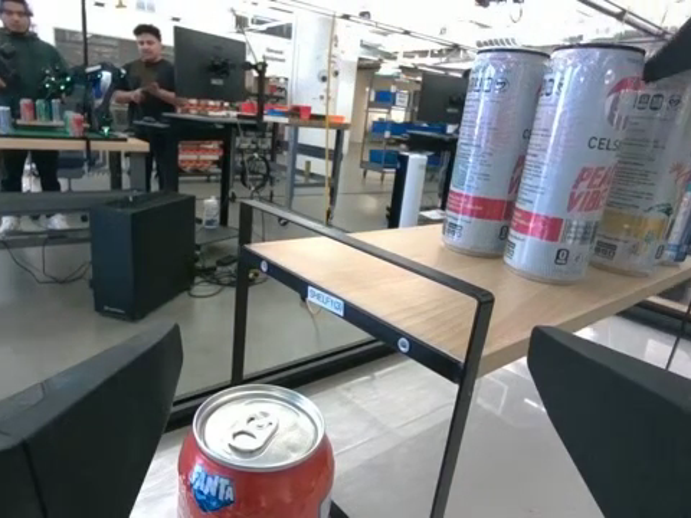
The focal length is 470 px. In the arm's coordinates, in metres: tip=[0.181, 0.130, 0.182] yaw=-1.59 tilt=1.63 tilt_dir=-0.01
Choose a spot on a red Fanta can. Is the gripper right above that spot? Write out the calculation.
Red Fanta can: at (254, 453)
Going straight down, the gripper lands: below the picture
Gap right in the picture ≈ -0.026 m
Gap up in the picture ≈ 0.050 m
Picture right, in the arm's axes = (cos(yaw), sin(yaw)) = (cos(-1.59), sin(-1.59)) = (-0.019, -1.000)
Picture up, in the arm's axes = (-sin(yaw), cos(yaw)) = (1.000, -0.019)
Move = gap right × picture right + gap up × picture up = -0.026 × (-0.019, -1.000) + 0.050 × (1.000, -0.019) = (0.050, 0.025) m
Goal = tip + move = (0.181, 0.130) + (0.050, 0.025) = (0.231, 0.155) m
Distance to move = √(0.050² + 0.025²) = 0.056 m
Lined up (within 0.02 m)? 0.056 ≥ 0.02, so no
